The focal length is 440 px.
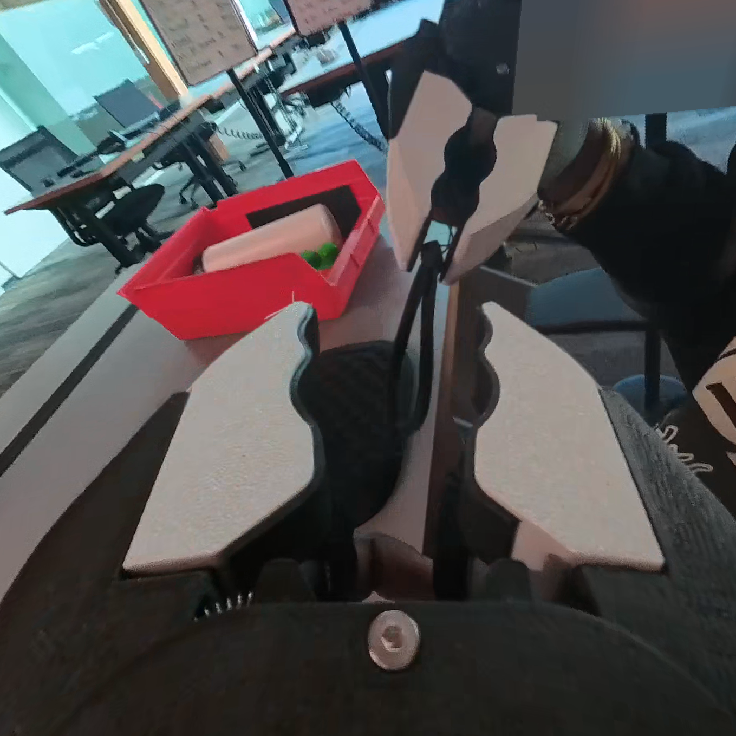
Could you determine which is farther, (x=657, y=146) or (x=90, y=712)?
(x=657, y=146)

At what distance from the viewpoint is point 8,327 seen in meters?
3.633

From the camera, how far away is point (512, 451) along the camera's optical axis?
0.077m

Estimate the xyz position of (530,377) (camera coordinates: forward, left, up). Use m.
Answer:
(0.093, -0.036, -0.002)

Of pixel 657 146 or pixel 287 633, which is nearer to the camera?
pixel 287 633

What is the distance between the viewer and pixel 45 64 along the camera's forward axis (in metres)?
4.583

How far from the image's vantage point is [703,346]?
0.972ft

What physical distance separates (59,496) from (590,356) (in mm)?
1228

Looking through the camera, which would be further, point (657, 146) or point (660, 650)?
point (657, 146)

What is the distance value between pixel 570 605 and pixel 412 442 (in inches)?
11.29

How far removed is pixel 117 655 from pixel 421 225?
153 millimetres

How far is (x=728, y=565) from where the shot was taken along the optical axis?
0.192 feet

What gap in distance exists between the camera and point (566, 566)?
62mm

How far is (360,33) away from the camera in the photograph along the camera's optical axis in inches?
75.68

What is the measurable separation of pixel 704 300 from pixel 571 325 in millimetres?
156

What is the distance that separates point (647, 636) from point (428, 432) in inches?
11.70

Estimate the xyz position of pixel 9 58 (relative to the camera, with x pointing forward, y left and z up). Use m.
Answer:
(4.413, 3.522, 3.107)

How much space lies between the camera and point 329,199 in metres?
0.602

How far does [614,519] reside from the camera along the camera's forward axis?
0.215 feet

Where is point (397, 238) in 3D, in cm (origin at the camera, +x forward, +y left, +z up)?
(17.7, -1.4, 5.4)
